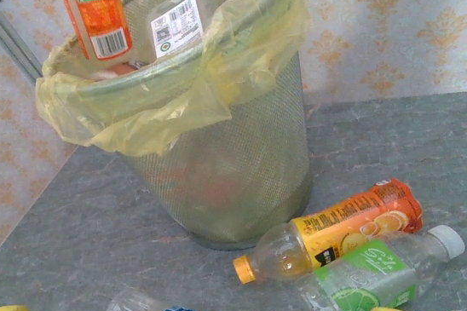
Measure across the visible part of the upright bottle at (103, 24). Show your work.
True size ≈ 5.4 cm
Edges: (75, 32), (125, 19)
Size in pixels = √((125 − 75)² + (32 − 19)²) = 52 px
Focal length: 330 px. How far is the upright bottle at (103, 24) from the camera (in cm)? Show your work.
Depth = focal length × true size / size in pixels = 330 × 5.4 / 52 = 34.3 cm
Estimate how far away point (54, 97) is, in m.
0.293
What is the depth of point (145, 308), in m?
0.379
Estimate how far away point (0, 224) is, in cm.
74.8
